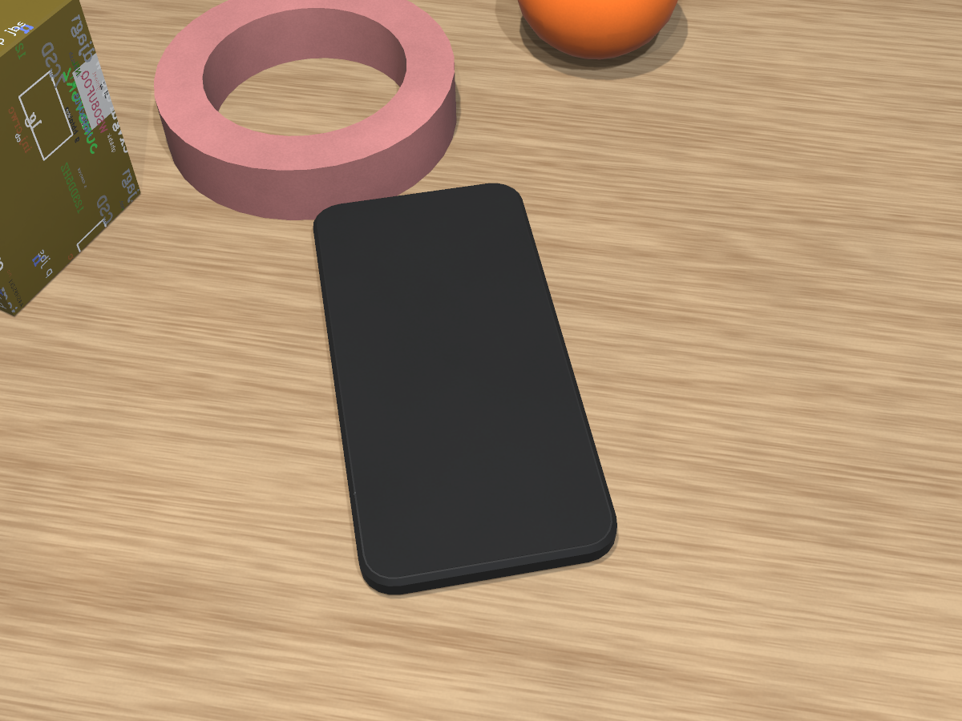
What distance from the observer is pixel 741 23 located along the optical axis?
0.504m

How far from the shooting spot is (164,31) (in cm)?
50.8

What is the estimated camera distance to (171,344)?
0.400 meters

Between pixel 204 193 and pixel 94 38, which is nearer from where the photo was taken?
pixel 204 193

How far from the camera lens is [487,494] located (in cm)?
35.2

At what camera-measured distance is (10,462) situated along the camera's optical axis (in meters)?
0.372

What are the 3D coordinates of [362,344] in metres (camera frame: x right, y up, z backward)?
(-0.038, 0.005, -0.388)

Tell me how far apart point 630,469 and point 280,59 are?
0.235 m

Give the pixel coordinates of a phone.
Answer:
(455,393)

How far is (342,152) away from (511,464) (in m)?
0.134

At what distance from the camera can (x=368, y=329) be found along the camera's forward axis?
1.286 ft

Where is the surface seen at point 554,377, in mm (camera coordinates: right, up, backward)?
(23, -5, -378)

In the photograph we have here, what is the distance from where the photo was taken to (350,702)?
1.054ft

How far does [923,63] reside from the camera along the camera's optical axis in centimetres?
48.6

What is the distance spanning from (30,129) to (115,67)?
120 millimetres

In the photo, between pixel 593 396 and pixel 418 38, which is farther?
pixel 418 38

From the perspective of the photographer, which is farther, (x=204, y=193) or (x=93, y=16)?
(x=93, y=16)

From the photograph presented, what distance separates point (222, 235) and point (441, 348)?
10.0cm
